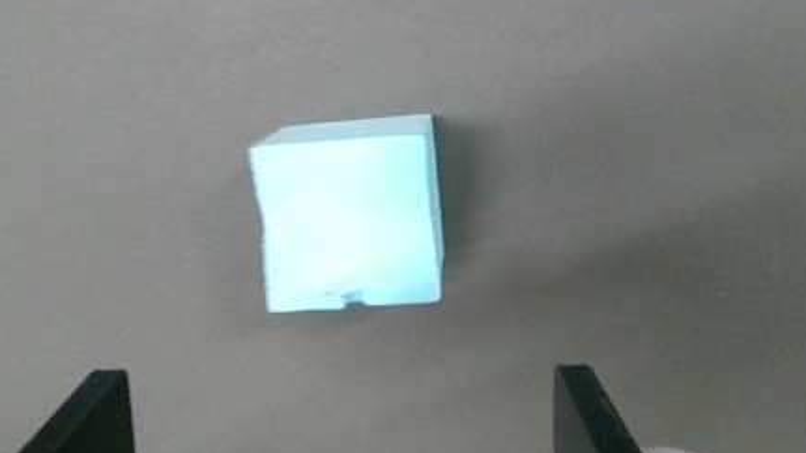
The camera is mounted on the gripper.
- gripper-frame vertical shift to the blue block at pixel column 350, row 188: 0.04 meters up
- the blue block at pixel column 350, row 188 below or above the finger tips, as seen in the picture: above
